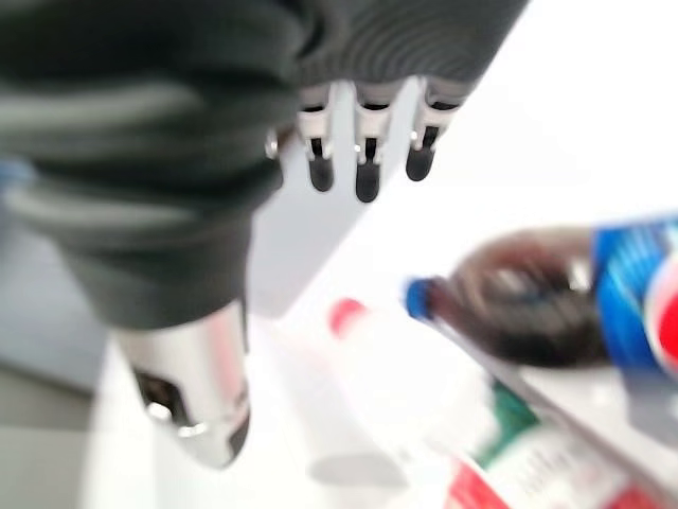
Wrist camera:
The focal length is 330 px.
which is nearer, the spot at x=530, y=291 or the spot at x=216, y=354
spot at x=216, y=354
I'm checking: the spot at x=600, y=206 further than 0.36 meters from the camera? (yes/no)
no
Depth of the spot at x=578, y=362 from the viewer (meters)? Digits only.
0.121
